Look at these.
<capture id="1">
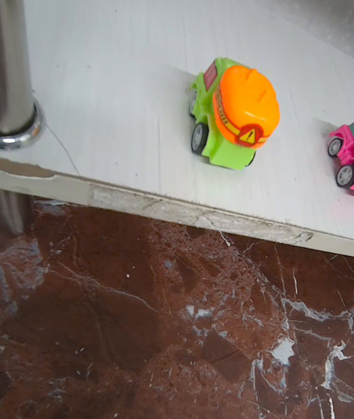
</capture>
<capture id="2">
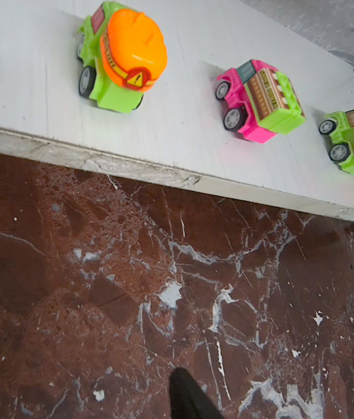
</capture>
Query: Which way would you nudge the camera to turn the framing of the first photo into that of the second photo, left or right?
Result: right
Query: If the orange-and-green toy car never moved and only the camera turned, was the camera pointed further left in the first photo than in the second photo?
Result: yes
